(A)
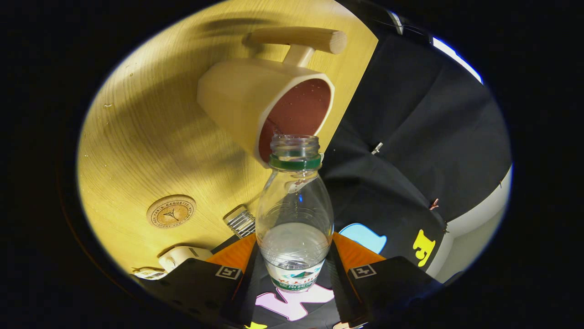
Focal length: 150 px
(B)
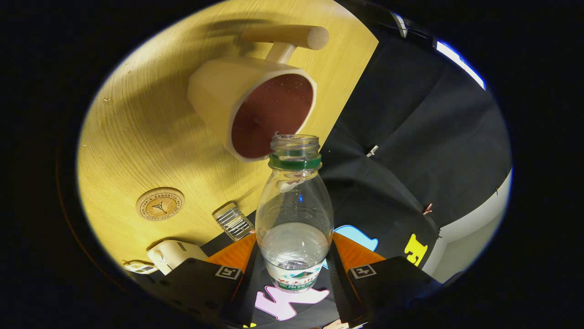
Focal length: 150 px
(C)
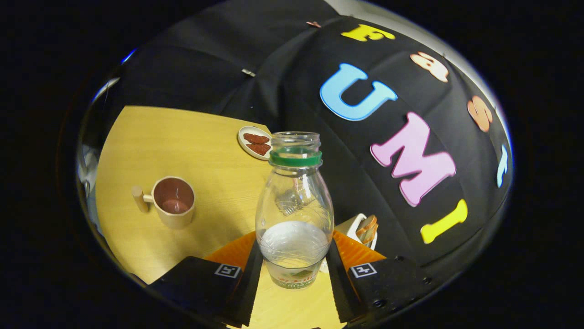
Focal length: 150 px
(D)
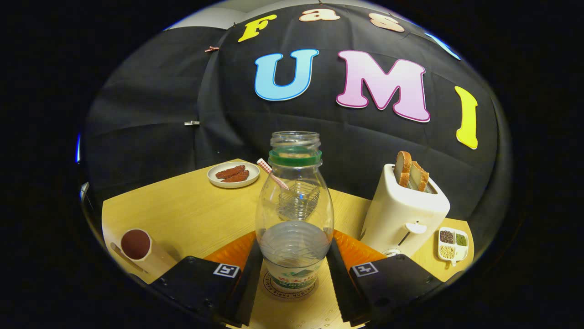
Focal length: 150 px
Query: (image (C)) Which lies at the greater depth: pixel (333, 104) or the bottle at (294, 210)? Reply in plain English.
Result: I think pixel (333, 104).
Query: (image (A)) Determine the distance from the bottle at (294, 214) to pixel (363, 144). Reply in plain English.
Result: Just about 102.5 centimeters.
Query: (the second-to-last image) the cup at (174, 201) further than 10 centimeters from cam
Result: yes
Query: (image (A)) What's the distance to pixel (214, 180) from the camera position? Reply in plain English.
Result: Looks like 22.7 centimeters.
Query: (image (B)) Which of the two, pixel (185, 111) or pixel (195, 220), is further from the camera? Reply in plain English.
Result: The more distant is pixel (195, 220).
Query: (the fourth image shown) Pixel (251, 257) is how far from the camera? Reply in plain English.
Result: 8.8 centimeters.
